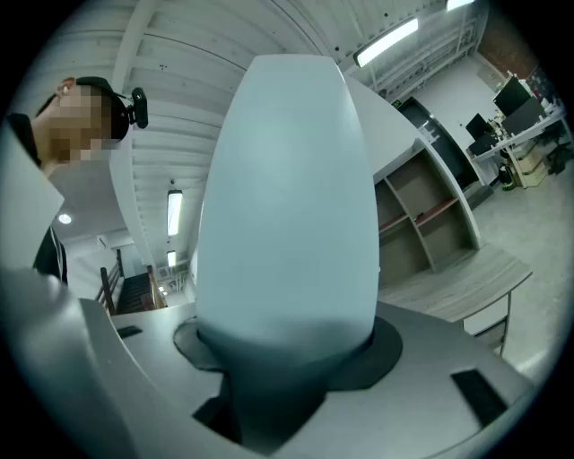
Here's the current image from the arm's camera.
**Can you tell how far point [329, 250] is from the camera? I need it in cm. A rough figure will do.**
about 6 cm

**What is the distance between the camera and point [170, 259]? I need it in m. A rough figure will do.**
about 2.94 m

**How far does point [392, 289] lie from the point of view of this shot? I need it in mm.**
about 689 mm

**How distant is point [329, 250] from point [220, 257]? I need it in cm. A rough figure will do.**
about 5 cm

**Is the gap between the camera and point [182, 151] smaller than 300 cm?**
yes

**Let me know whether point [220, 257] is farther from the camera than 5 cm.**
yes

